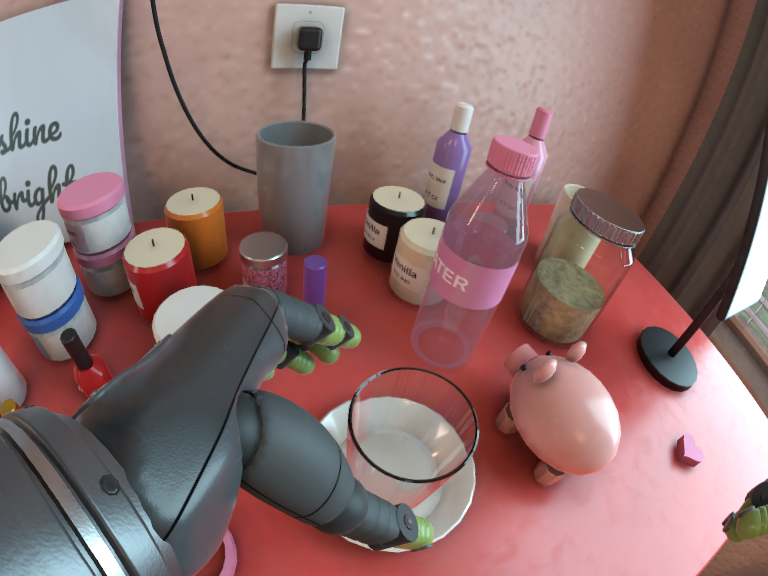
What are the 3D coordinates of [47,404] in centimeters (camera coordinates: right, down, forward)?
(-28.7, 10.0, 22.7)

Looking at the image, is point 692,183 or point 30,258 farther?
point 692,183

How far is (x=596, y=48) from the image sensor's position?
1.633ft

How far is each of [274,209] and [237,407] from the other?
0.322 metres

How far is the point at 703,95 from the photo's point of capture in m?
0.610

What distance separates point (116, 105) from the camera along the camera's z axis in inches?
12.73

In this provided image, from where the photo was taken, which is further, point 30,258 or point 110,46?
point 110,46

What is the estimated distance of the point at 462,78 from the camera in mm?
490

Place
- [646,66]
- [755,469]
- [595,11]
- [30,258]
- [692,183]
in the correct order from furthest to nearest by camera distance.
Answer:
[692,183]
[646,66]
[595,11]
[755,469]
[30,258]

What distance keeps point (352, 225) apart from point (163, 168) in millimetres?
274

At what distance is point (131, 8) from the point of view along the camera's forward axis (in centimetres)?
28.7

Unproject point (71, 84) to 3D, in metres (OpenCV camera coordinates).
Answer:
(-0.354, -0.231, 0.287)

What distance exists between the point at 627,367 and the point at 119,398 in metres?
0.456

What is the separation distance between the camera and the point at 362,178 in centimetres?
56.1

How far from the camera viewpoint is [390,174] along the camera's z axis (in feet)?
1.873

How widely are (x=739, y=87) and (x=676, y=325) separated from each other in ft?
1.749

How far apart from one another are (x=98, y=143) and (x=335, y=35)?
0.311 metres

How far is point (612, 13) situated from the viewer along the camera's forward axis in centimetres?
45.3

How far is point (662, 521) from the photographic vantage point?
0.232 metres

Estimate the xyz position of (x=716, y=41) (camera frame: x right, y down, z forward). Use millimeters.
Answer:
(787, -584, 522)

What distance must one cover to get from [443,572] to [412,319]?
0.770 ft

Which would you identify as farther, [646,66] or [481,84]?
[646,66]

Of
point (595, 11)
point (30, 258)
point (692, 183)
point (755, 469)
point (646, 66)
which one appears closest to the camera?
point (30, 258)
